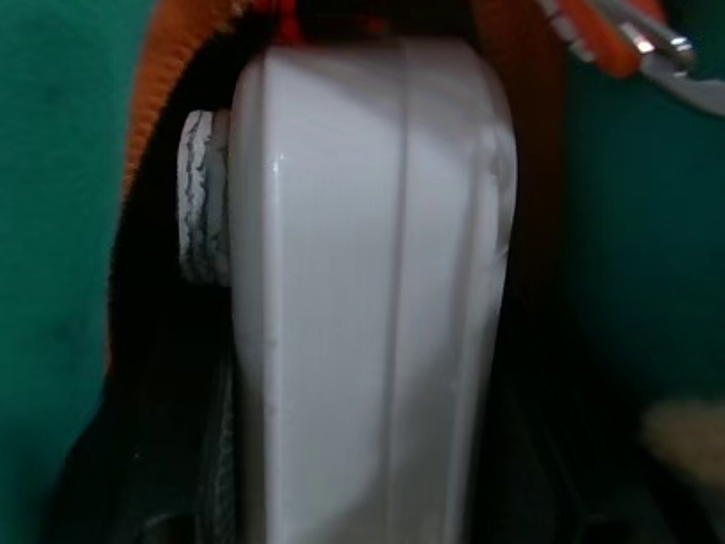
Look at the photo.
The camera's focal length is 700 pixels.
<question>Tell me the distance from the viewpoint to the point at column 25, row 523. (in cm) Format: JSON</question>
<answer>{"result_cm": 6.5}</answer>
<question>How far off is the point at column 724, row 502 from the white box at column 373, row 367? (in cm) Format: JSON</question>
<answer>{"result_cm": 3.3}</answer>
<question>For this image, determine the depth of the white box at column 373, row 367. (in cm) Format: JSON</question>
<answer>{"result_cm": 6.8}</answer>
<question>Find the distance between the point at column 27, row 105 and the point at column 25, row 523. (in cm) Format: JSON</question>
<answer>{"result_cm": 4.0}</answer>
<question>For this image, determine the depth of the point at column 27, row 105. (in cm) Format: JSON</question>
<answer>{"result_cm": 5.9}</answer>
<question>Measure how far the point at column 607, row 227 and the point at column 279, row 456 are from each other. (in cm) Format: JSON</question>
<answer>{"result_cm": 3.8}</answer>
